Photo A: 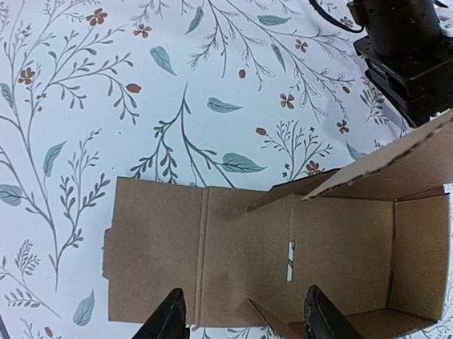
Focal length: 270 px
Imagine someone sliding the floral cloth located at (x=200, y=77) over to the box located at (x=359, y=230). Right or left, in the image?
Right
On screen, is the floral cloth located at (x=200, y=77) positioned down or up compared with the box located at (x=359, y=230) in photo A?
Up
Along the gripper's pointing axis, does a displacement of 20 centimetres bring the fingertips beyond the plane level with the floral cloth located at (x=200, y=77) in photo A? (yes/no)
Yes
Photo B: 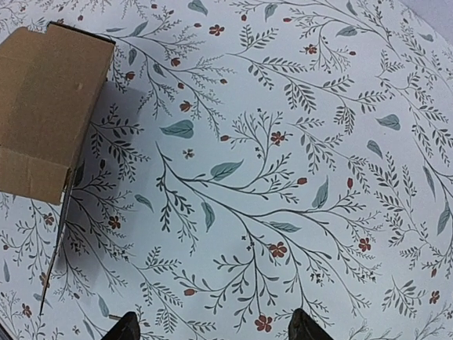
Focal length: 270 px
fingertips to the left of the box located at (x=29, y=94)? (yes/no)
No
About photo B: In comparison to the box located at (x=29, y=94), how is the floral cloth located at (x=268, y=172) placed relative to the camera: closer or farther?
Farther
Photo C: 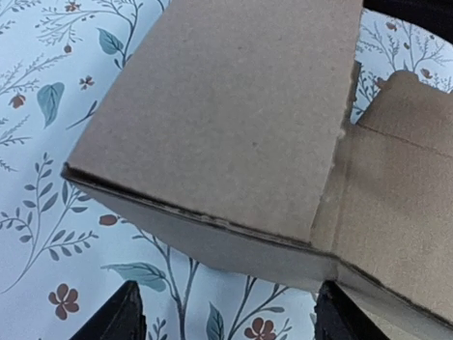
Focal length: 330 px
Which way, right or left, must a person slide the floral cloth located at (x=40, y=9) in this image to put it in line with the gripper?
Right
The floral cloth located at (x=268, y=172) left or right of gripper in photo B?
Right
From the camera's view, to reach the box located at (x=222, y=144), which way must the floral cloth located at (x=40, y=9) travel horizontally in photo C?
Right
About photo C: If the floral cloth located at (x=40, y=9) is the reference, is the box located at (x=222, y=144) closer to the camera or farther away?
Closer
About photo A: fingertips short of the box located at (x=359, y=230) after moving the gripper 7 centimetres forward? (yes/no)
Yes
